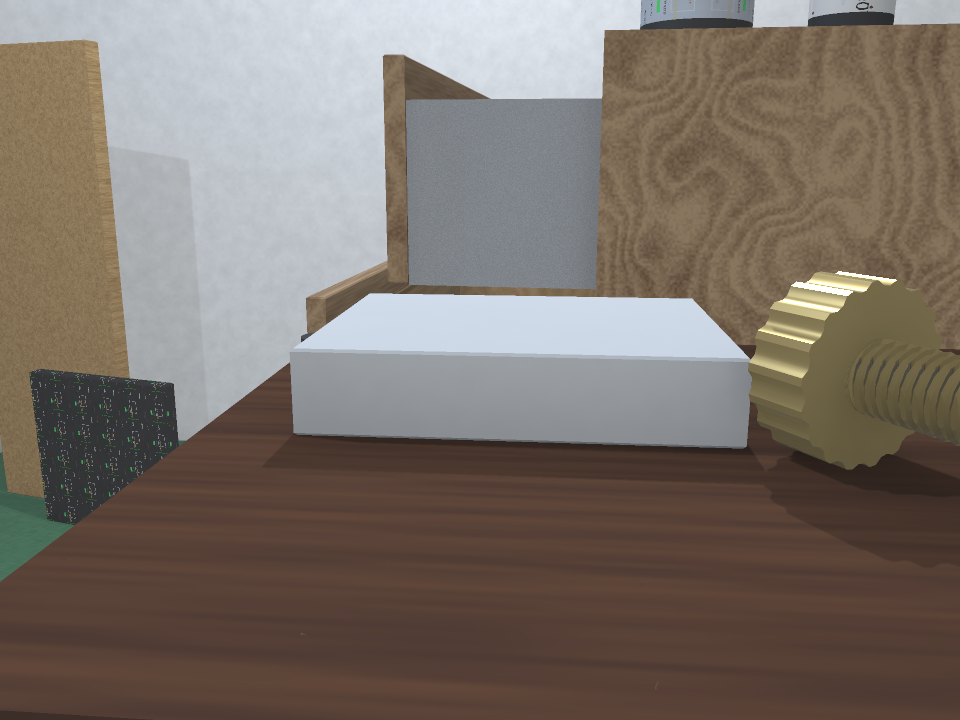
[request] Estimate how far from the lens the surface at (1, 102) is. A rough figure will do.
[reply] The camera is 110in from the surface at (1, 102).
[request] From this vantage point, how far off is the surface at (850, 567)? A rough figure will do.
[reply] Looks like 6in.
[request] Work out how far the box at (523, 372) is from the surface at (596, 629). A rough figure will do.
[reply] They're about 4in apart.
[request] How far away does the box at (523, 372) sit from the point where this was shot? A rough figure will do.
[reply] Its depth is about 9in.
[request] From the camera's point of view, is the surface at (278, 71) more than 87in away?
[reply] Yep.
